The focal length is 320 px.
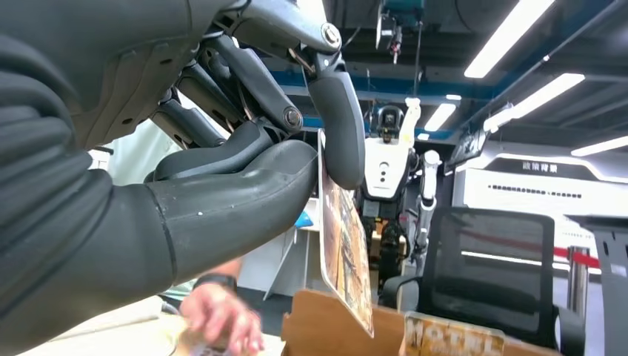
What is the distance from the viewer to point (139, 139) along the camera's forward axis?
724 mm

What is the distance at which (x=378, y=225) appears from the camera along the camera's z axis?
192.6 centimetres
